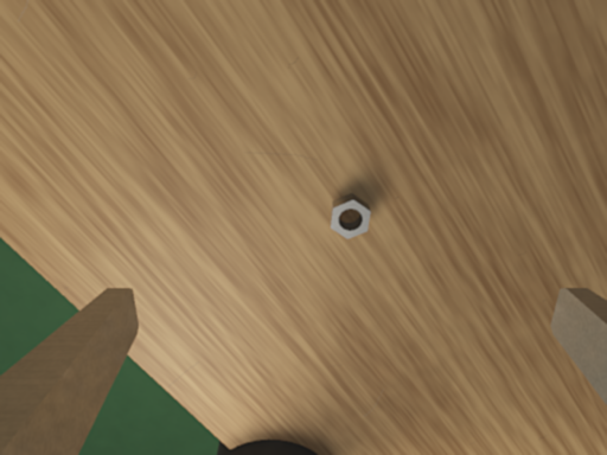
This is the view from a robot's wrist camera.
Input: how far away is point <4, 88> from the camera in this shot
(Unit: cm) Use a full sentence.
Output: The photo places point <4, 88> at a depth of 21.8 cm.
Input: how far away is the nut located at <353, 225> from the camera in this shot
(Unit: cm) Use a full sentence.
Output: The photo places the nut located at <353, 225> at a depth of 24.1 cm.
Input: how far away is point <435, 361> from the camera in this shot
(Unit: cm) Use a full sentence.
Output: The photo places point <435, 361> at a depth of 28.6 cm.
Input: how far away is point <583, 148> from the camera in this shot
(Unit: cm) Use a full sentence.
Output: The photo places point <583, 148> at a depth of 22.7 cm.
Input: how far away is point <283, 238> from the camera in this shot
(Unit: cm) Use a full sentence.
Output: The photo places point <283, 238> at a depth of 25.0 cm.
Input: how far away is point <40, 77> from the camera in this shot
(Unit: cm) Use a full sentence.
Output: The photo places point <40, 77> at a depth of 21.6 cm.
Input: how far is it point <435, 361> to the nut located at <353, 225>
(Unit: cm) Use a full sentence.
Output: The direct distance between point <435, 361> and the nut located at <353, 225> works out to 11.2 cm.
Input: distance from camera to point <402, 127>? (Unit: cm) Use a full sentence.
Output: Looking through the camera, point <402, 127> is about 22.4 cm away.
